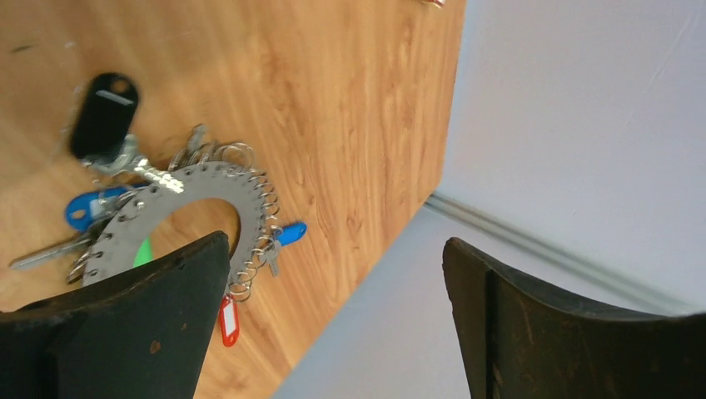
Query: If you edit the photo so the black key seen at (103, 112) and the red key seen at (226, 319) trade places, would the black key seen at (103, 112) then be on the right or left of the red key seen at (226, 319)?
1. left 2. right
Result: 2
Query: If each half of the frame held a separate inventory, which half's inventory, left or right, would contain the red key seen at (226, 319)?
1. left 2. right
Result: 1
Query: With x increasing rightward in the image, would sorting the list [the blue key seen at (286, 233), the black key seen at (103, 112)] by descending x leave it unchanged?
1. no 2. yes
Result: 2
